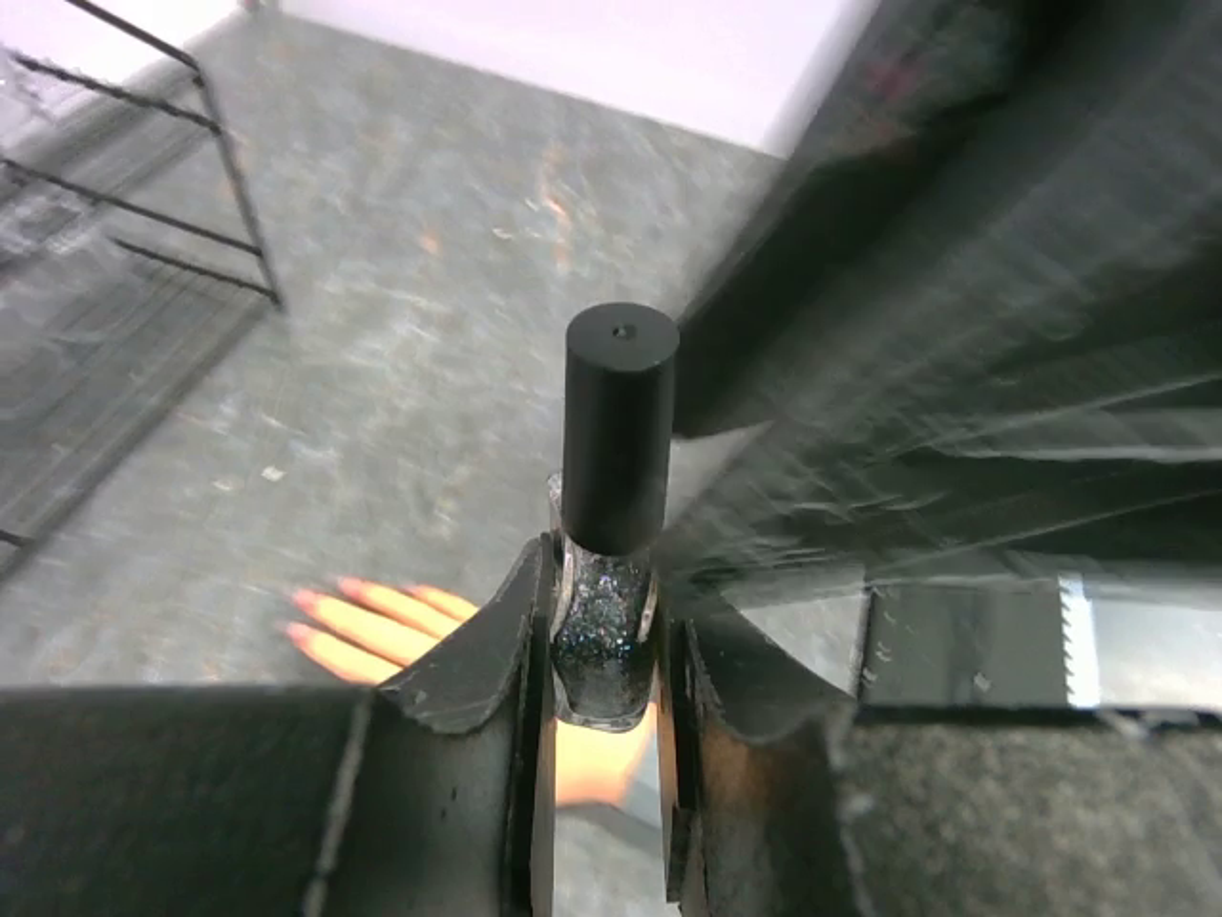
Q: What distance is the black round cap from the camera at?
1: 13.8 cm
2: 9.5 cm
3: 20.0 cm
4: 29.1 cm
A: 2
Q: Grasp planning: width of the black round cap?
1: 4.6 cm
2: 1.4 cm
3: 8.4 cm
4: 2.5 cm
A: 2
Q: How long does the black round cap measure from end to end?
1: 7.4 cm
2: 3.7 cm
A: 2
